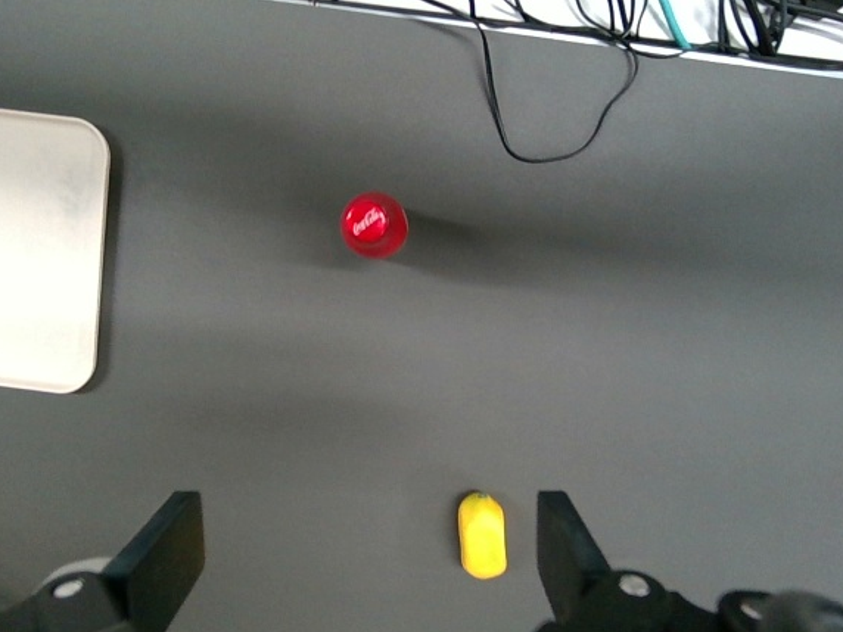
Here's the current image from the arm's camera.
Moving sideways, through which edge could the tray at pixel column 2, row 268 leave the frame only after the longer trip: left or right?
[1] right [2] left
1
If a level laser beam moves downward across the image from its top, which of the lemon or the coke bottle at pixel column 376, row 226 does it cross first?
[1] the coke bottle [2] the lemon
1
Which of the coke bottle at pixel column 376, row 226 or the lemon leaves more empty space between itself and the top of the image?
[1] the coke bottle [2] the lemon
2
